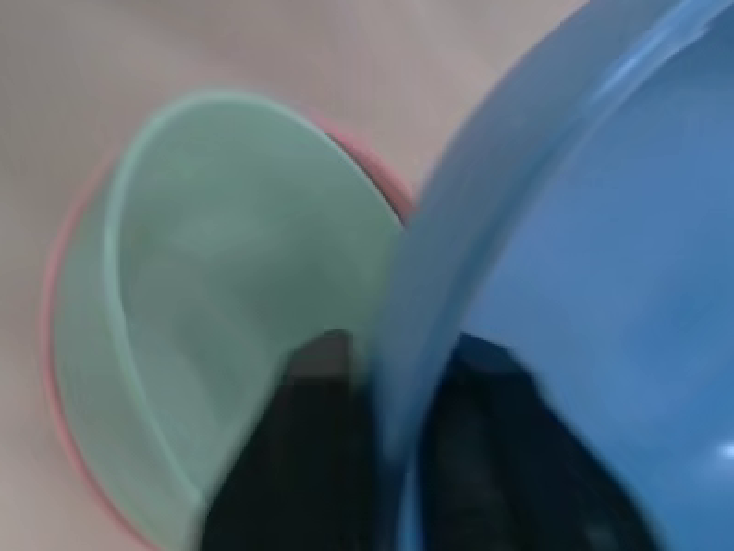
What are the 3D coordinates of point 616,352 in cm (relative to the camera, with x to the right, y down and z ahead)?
(4.5, 1.4, 13.6)

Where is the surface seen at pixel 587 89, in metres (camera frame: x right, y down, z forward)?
(0.019, -0.016, 0.064)

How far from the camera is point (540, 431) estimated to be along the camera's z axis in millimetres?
69

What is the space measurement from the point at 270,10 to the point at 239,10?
0.59 inches

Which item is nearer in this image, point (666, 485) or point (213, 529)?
point (213, 529)

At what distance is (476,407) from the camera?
2.83 inches

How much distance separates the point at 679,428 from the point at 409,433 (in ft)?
0.308

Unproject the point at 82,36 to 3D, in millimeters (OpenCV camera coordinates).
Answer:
(-92, -78, 229)

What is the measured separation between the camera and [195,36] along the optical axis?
25.3 cm

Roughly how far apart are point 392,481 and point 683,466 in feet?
0.312

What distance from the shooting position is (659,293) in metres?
0.134

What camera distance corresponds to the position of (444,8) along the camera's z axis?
0.343 meters

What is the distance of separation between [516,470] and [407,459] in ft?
0.036

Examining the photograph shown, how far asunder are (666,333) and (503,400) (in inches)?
3.13

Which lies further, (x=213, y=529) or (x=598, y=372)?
(x=598, y=372)

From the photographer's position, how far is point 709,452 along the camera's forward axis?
14.7 cm

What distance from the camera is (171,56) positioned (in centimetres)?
24.5

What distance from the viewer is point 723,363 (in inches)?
5.68

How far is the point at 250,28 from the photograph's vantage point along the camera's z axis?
0.884 feet
